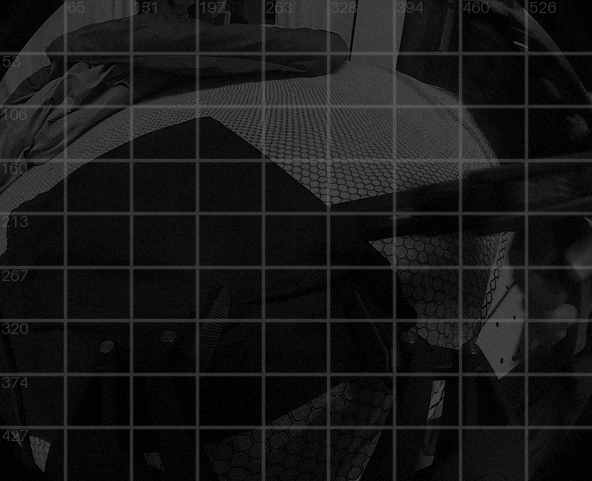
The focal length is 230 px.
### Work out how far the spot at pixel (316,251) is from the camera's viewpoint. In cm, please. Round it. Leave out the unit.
15

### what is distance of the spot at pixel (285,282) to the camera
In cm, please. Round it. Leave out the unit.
14

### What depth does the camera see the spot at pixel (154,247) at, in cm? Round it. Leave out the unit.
15

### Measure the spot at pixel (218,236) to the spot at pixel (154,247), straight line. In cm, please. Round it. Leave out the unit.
5

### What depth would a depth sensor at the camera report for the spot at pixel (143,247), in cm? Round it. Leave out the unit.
15

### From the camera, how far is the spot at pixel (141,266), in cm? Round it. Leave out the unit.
14

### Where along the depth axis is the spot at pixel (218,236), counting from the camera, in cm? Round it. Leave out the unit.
16

